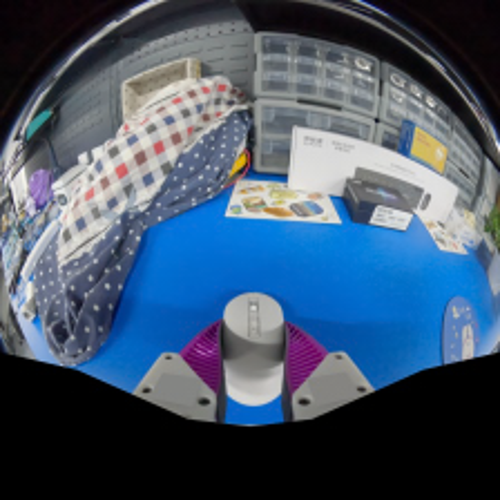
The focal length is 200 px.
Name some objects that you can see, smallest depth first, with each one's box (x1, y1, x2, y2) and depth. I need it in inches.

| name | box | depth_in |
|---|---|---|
| purple object | [181, 319, 223, 393] | 4.0 |
| purple object | [283, 321, 328, 395] | 4.1 |
| checkered cloth | [58, 76, 246, 266] | 9.7 |
| black small box | [344, 179, 413, 230] | 11.6 |
| clear plastic drawer cabinet | [375, 123, 400, 152] | 12.3 |
| white long box | [288, 127, 458, 223] | 13.6 |
| clear plastic drawer cabinet | [254, 98, 375, 174] | 14.1 |
| sticker sheet | [225, 181, 342, 223] | 14.8 |

